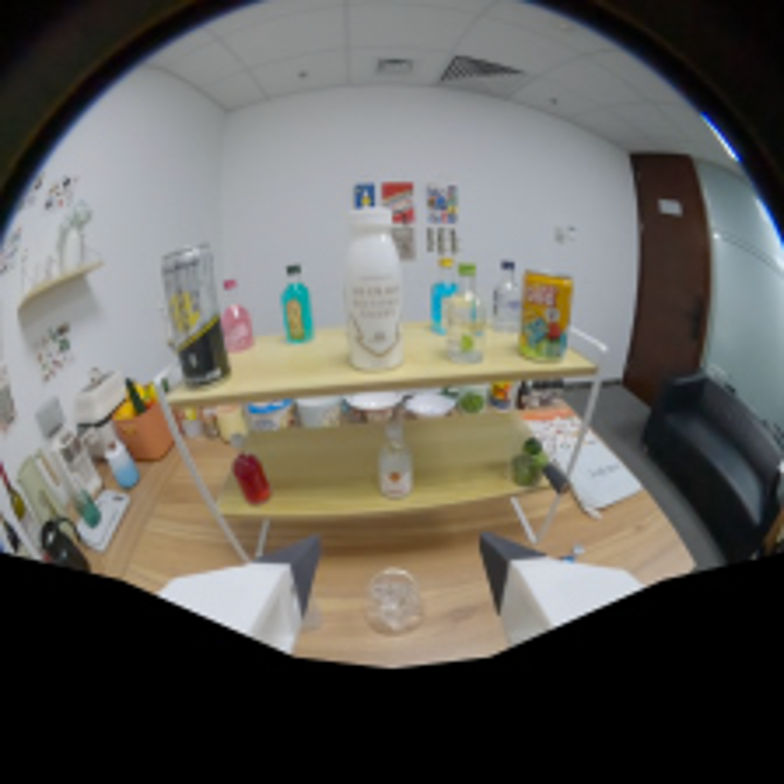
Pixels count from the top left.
The red-labelled bottle at (250, 470) lies, in relation to the tall white bottle at (372, 281), on the left side of it in the image.
The way the tall white bottle at (372, 281) must go, vertically in the frame, to land at the red-labelled bottle at (250, 470) is down.
